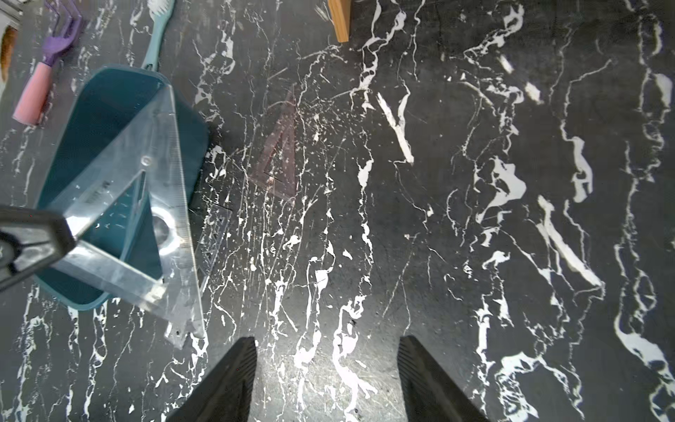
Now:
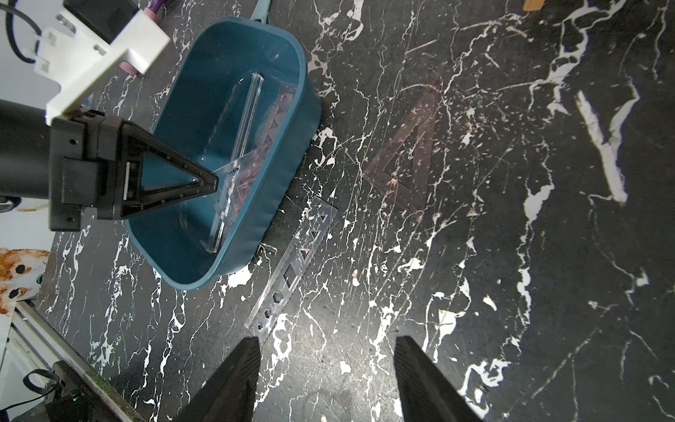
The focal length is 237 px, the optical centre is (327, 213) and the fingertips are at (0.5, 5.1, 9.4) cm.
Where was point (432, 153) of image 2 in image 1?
[295, 151]
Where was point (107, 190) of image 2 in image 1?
out of view
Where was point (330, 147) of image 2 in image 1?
[220, 161]
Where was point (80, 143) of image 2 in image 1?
out of view
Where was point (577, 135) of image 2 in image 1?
[381, 122]
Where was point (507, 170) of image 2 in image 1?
[344, 154]
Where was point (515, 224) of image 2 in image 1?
[354, 192]
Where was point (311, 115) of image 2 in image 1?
[196, 137]
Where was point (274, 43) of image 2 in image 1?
[151, 83]
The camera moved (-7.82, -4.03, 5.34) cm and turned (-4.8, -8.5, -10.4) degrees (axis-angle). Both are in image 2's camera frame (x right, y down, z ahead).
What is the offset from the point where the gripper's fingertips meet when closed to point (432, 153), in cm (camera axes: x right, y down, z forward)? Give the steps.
Same point in image 1: (295, 151)
Lens distortion: small
Without the rotation = (295, 151) rotated by (4.8, 8.5, 10.4) degrees = (344, 128)
Disparity in x = 344 - 432 = -88 px
Pixels from centre = 344 - 327 = 17 px
Depth = (focal length × move right - pixels from centre × move ahead) / disparity = (237 × (-7.82) - 17 × 5.34) / (-88) = (-1853.34 - 90.78) / (-88) = -1944.12 / (-88) = 22.1 cm
Right of the camera ≈ 9.8 cm
Down from the camera ≈ -5.3 cm
Offset = (right, down, depth) - fingertips = (9.8, -5.3, 22.1) - (0.5, 5.1, 9.4) = (9.3, -10.4, 12.7) cm
Would the fingertips close on that exact spot? no
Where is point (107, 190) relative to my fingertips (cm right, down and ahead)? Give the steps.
Same point in image 1: out of view, so can't triangulate
Estimated depth ≈ 18.0 cm
Right of the camera = (x - centre x) × depth / focal length = (107 - 327) × 18.0 / 237 = -16.7 cm
Down from the camera = (y - centre y) × depth / focal length = (190 - 213) × 18.0 / 237 = -1.7 cm
Offset = (right, down, depth) - fingertips = (-16.7, -1.7, 18.0) - (0.5, 5.1, 9.4) = (-17.2, -6.8, 8.6) cm
Would the fingertips close on that exact spot? no
